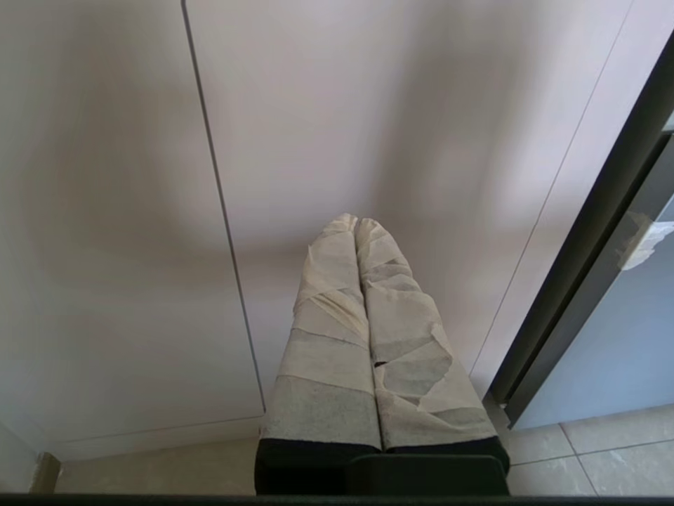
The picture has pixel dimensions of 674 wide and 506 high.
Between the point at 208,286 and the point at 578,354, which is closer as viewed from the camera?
the point at 208,286

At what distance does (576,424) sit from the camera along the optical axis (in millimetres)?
1171

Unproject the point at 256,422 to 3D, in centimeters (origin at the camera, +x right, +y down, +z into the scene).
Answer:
(-19.0, 39.7, 106.2)

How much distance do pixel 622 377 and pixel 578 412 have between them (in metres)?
0.164

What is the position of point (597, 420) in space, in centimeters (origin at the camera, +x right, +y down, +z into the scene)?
(65.8, 42.4, 117.5)

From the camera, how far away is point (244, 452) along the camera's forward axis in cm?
108.7

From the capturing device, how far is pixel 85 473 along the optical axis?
104.8cm

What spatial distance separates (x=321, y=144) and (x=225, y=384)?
0.576 meters

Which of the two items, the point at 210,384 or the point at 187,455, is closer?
the point at 210,384

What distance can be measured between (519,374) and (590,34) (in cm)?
74.6

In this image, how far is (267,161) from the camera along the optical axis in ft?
1.809

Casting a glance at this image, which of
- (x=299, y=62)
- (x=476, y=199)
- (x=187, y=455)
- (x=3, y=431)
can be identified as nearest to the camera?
(x=299, y=62)

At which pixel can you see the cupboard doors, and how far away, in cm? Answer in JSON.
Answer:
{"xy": [75, 210], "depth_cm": 54.0}

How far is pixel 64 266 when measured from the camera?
1.967 feet

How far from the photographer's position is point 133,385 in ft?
2.767

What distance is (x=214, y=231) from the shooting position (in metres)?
0.614

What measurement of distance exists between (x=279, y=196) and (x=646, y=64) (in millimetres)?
468

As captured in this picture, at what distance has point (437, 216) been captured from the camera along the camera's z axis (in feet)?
2.212
